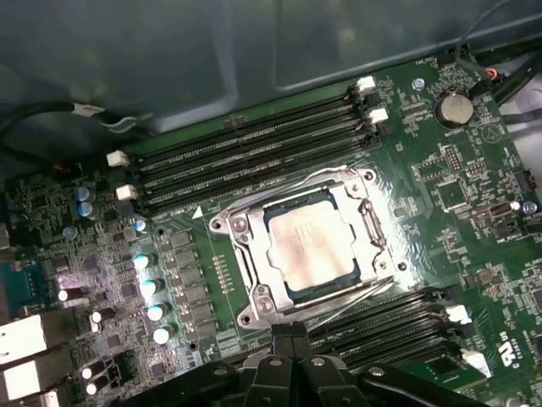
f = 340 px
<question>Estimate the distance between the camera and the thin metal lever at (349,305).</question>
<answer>The distance between the lens and the thin metal lever at (349,305) is 187 mm.</answer>
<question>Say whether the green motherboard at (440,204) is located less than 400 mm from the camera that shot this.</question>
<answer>Yes</answer>
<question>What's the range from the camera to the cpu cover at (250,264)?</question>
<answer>The range from the camera to the cpu cover at (250,264) is 187 mm.</answer>
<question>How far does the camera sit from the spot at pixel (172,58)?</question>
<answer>The depth of the spot at pixel (172,58) is 146 mm.</answer>
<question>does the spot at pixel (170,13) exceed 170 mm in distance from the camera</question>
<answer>No</answer>
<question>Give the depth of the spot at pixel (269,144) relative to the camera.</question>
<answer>The distance from the camera to the spot at pixel (269,144) is 202 mm.</answer>
